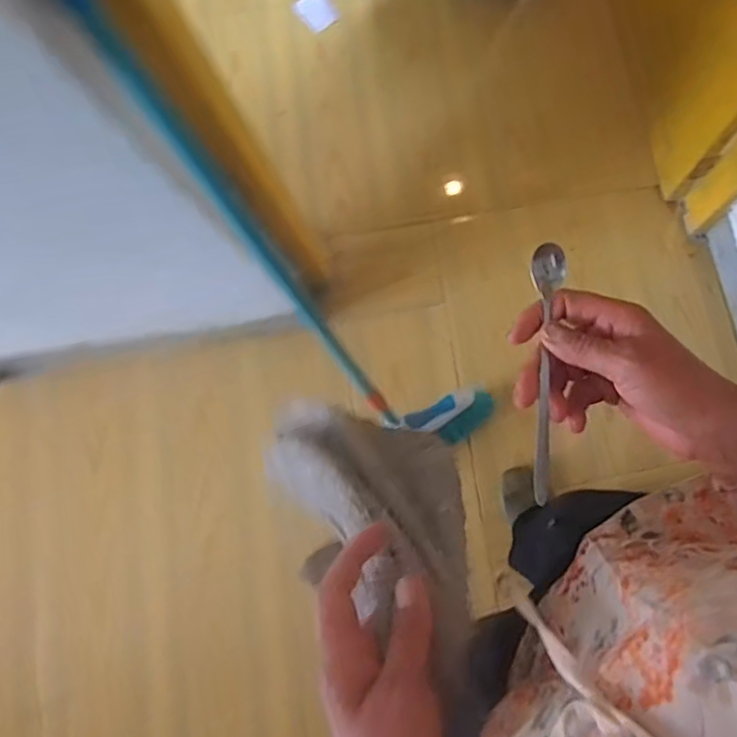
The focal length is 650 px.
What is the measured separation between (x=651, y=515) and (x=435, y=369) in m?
0.99

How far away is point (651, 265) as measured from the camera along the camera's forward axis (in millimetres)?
1327

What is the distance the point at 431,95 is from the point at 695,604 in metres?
1.40

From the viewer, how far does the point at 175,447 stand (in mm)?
1461

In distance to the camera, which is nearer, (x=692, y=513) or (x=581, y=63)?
(x=692, y=513)

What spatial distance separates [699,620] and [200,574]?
1.30 meters

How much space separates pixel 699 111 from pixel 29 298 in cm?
121.7

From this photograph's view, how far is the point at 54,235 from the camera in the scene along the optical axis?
44.40 inches

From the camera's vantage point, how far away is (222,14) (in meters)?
1.53

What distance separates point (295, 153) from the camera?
1476 mm

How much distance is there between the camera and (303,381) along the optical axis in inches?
56.14

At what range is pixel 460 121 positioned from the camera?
1.43 m

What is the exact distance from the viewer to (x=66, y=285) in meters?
1.18

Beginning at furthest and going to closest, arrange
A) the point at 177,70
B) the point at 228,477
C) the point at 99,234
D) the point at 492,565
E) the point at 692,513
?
the point at 228,477
the point at 492,565
the point at 99,234
the point at 177,70
the point at 692,513

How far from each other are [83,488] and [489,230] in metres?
0.98

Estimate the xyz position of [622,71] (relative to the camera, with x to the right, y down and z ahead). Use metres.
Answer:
(0.586, -0.685, 1.337)

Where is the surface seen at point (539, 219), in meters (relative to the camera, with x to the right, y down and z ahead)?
(0.377, -0.326, 1.340)

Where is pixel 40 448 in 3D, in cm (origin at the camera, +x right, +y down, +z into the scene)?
(-64.4, 14.4, 152.3)

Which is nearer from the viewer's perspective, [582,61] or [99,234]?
[99,234]

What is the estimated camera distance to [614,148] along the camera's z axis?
4.524 feet

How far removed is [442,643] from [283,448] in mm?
370

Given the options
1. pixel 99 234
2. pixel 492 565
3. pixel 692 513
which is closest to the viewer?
pixel 692 513

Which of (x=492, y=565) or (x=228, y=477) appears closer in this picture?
(x=492, y=565)
